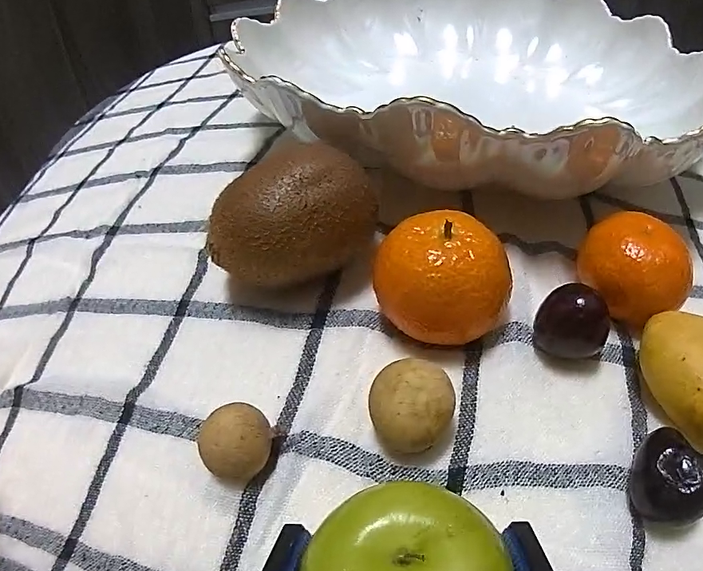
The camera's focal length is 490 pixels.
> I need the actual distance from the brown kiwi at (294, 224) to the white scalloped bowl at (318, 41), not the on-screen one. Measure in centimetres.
21.5 cm.
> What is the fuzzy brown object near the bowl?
It is a kiwi.
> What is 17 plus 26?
It is 43.
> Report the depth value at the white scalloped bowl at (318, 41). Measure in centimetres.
31.7 cm.
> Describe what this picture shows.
Several fruits and a shiny white dish sit on a checked cloth, with a green fruit between the gripper's jaws at the bottom.
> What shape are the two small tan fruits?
Roughly round, like balls.
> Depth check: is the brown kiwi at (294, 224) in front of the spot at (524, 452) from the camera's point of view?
No.
